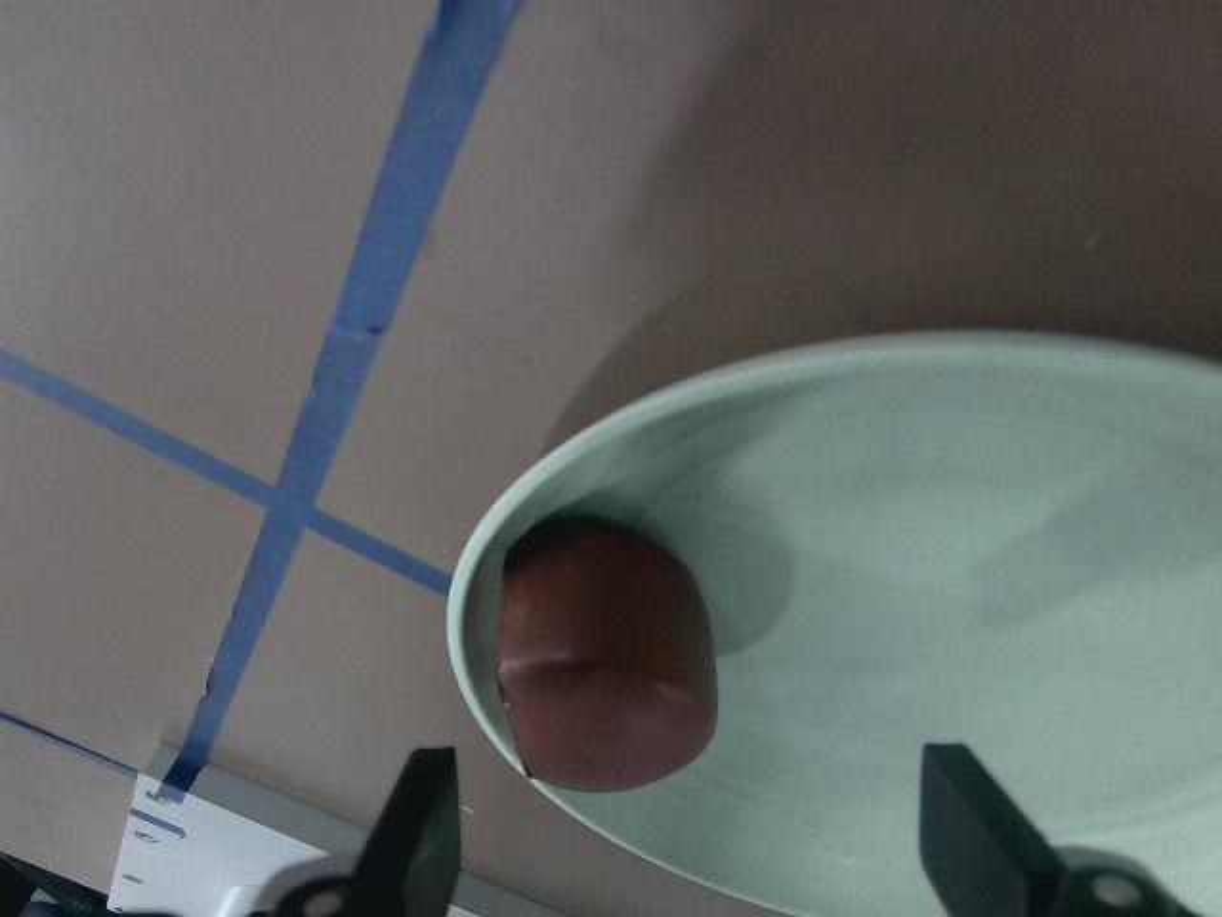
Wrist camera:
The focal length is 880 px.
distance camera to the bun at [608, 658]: 15.4 cm
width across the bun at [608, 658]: 4.2 cm
